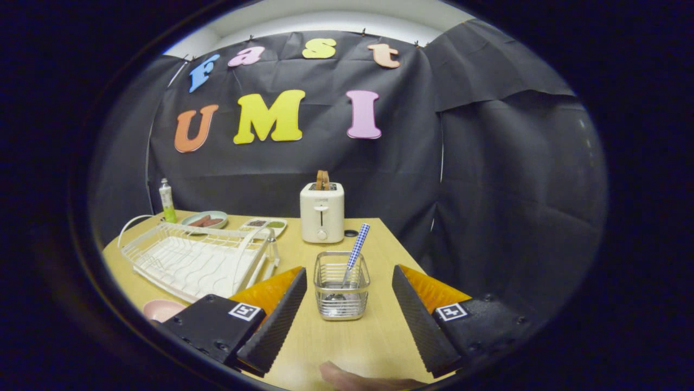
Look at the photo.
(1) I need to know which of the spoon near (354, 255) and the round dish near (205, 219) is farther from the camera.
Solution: That's the round dish.
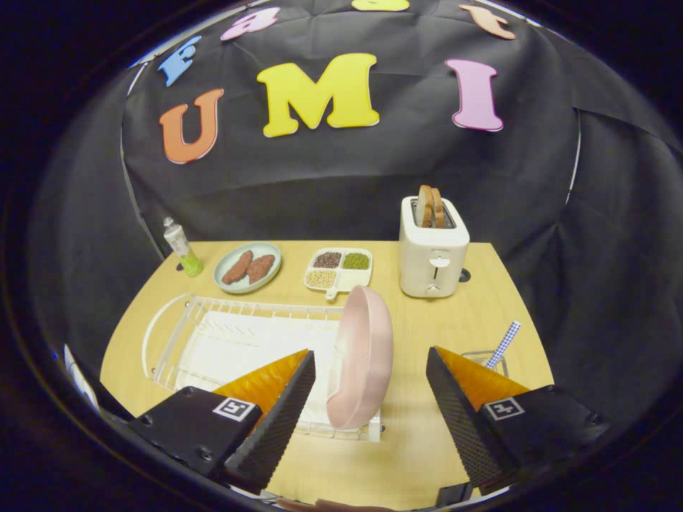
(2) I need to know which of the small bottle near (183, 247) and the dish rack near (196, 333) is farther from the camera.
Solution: That's the small bottle.
